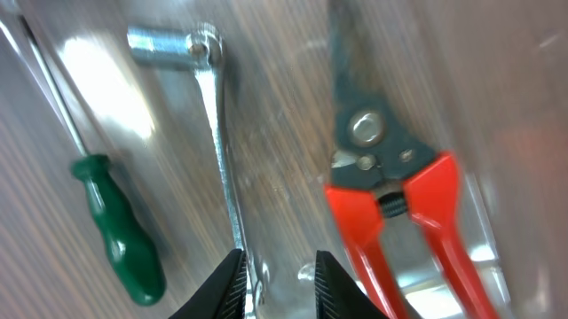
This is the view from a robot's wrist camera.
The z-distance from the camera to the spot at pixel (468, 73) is 4.5 in.
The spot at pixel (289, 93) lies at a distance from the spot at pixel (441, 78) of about 2.4 in.
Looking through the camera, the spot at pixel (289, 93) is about 4.8 in away.
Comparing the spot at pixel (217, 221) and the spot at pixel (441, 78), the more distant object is the spot at pixel (217, 221).
